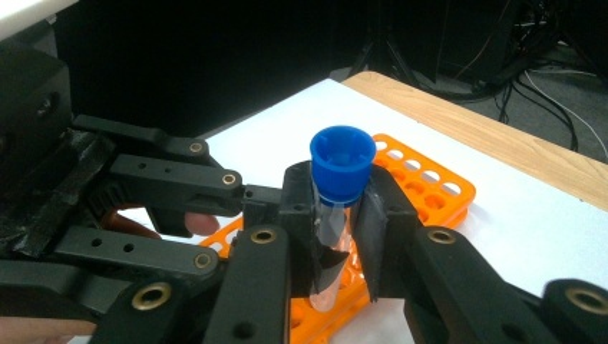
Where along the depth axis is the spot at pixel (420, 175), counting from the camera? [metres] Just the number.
0.302

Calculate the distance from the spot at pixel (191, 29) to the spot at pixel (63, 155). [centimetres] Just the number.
95.2

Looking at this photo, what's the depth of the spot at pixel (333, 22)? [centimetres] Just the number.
137.1

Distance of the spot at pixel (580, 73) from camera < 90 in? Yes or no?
yes

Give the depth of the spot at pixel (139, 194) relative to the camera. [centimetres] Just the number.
12.7

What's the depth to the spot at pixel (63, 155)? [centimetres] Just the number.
11.5

